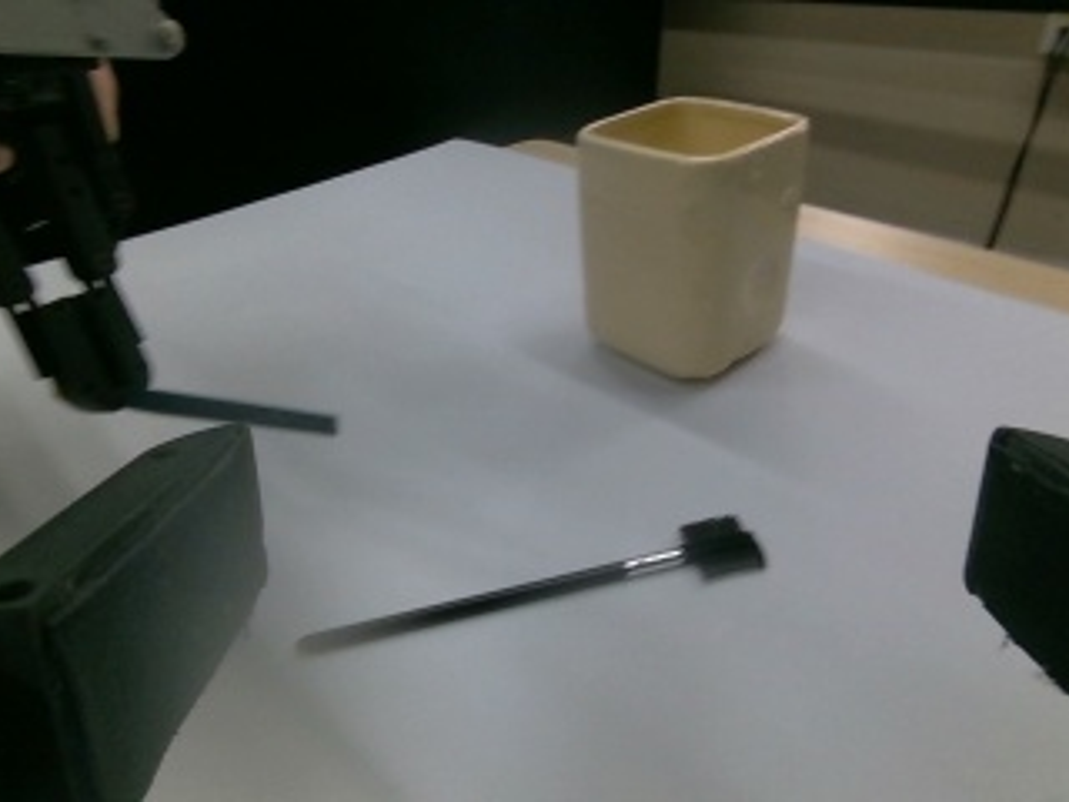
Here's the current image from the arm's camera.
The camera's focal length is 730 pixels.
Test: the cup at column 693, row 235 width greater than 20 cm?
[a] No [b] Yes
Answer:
[a] No
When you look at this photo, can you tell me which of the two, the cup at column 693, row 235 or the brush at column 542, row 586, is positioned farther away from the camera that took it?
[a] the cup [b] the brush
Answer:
[a] the cup
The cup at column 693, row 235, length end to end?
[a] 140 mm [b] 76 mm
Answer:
[a] 140 mm
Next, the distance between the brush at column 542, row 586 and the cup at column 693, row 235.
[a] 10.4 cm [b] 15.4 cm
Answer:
[b] 15.4 cm
